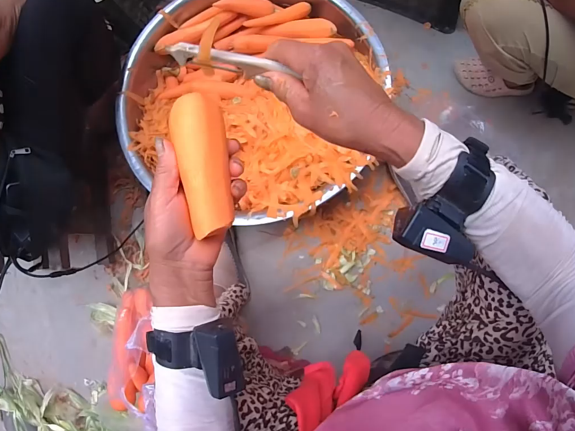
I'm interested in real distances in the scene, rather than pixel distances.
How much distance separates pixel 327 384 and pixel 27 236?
527 mm

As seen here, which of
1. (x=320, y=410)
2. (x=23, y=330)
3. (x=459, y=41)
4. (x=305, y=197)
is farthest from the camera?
(x=23, y=330)

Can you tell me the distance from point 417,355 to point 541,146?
572mm

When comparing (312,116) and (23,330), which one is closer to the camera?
(312,116)

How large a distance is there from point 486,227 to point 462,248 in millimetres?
27

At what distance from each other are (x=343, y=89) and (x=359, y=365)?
41.1cm

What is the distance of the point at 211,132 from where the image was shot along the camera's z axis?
273 mm

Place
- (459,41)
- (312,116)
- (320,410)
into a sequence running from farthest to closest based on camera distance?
1. (459,41)
2. (320,410)
3. (312,116)

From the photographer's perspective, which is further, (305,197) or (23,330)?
(23,330)

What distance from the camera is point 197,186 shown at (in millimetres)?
274

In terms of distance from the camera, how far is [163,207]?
0.27 meters

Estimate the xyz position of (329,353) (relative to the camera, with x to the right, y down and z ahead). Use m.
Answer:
(0.099, 0.303, 0.724)

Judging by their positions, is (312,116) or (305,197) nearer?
(312,116)

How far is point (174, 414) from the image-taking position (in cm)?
27.3

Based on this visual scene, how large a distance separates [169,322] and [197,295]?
36mm

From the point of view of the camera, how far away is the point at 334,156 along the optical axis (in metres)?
0.60

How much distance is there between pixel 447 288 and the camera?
70.5cm

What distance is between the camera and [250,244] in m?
0.76

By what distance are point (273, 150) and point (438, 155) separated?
0.40 m

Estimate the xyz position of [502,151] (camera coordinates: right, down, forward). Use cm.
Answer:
(47.9, -14.1, 64.9)

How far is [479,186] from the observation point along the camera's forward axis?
0.762ft

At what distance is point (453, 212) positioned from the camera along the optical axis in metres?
0.25

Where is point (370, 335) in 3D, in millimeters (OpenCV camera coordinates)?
(187, 258, 716)
